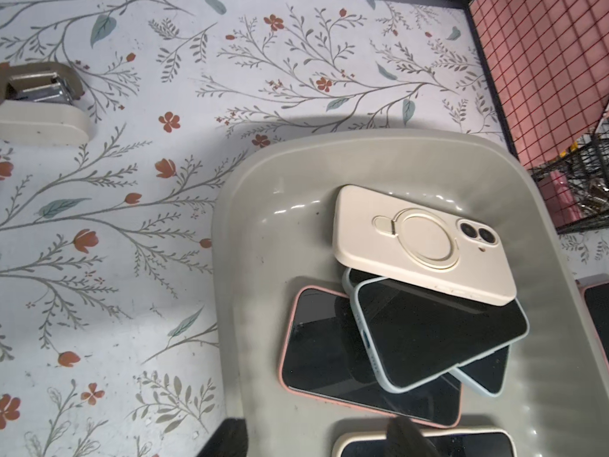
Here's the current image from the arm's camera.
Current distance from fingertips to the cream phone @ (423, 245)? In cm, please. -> 17.7 cm
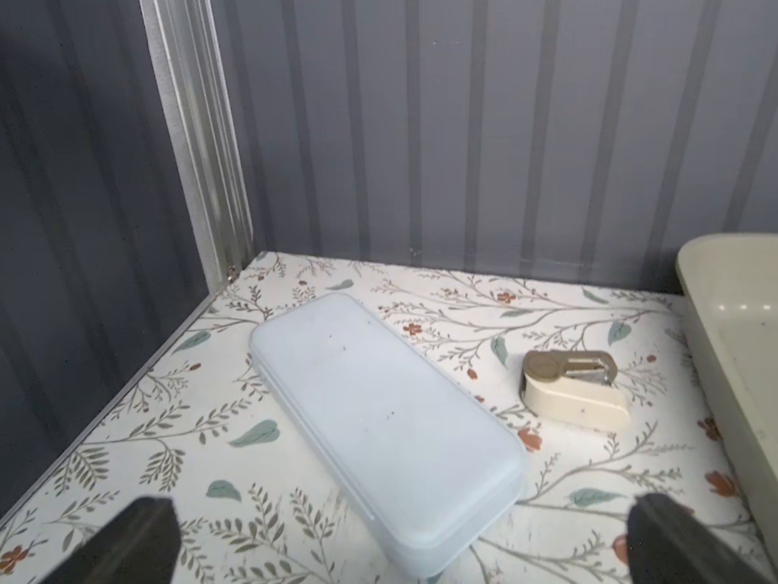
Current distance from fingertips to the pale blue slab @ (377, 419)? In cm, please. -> 19.2 cm
